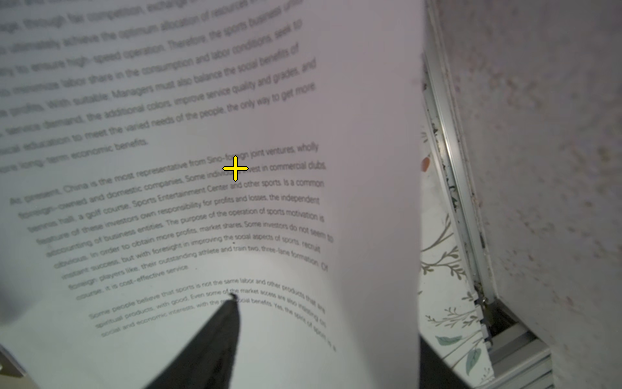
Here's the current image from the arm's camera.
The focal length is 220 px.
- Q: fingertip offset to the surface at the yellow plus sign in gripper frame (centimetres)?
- 3.3 cm to the left, 5.0 cm up and 3.5 cm forward from the fingertips.
